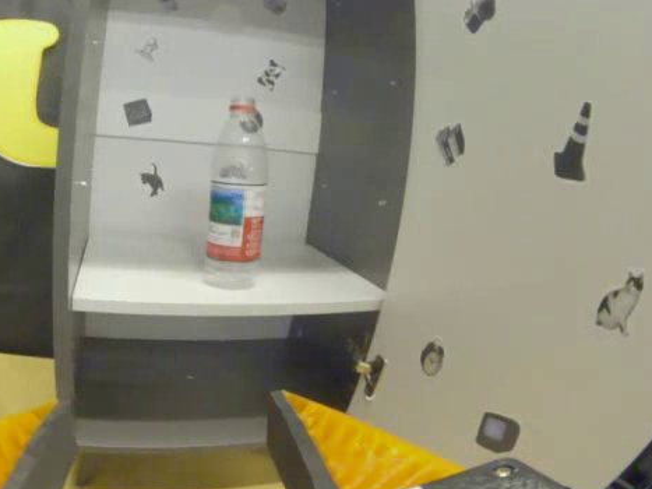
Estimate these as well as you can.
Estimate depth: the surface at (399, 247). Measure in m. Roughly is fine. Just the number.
0.50
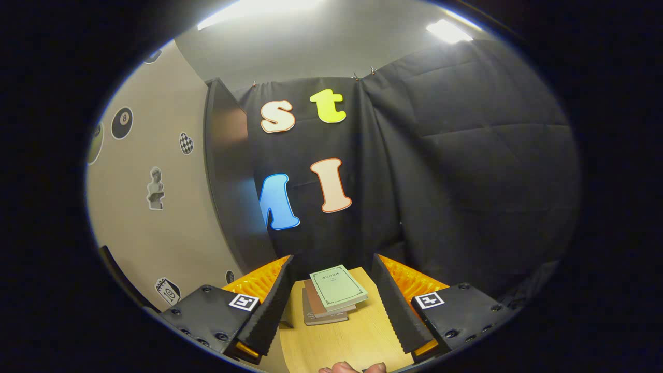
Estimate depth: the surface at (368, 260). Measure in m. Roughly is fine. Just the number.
0.87
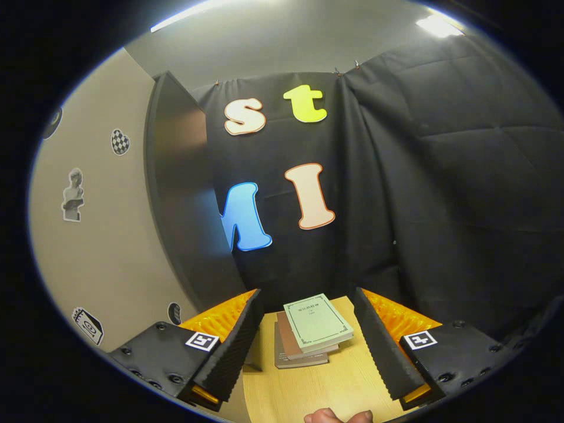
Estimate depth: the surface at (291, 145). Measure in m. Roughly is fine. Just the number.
0.77
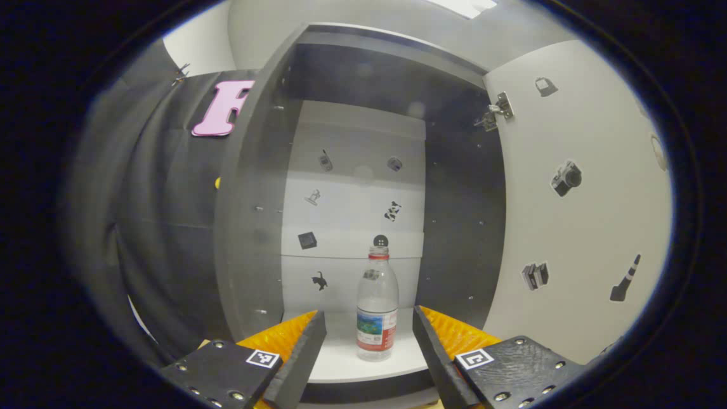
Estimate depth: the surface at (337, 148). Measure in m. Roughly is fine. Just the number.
0.50
